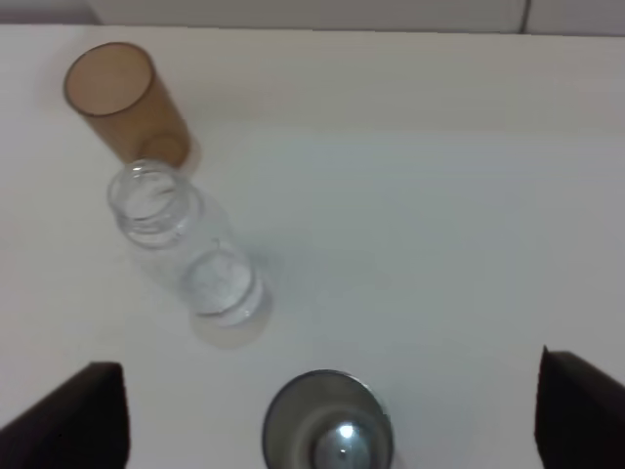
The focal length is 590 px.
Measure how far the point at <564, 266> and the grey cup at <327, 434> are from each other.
Straight-line distance, the point at <564, 266> to the grey cup at <327, 434>: 21.1 centimeters.
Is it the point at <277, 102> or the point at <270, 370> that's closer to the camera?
Checking the point at <277, 102> against the point at <270, 370>, the one with less depth is the point at <270, 370>.
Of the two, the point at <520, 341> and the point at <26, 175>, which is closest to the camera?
Measured from the camera, the closer of the point at <520, 341> and the point at <26, 175> is the point at <520, 341>.
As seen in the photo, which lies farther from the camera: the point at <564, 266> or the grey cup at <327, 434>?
Between the point at <564, 266> and the grey cup at <327, 434>, the object deeper in the scene is the point at <564, 266>.
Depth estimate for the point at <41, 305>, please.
The camera is separated from the point at <41, 305> by 45.6 centimeters.
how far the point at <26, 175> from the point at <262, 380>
The estimated distance from the point at <262, 380> to the point at <26, 175> is 27.0 centimeters.
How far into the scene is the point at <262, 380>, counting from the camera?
Along the camera's viewing axis, the point at <262, 380> is 41.9 centimeters out.
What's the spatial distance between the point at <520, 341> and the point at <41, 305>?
The 3D distance between the point at <520, 341> and the point at <41, 305> comes to 35.3 centimeters.
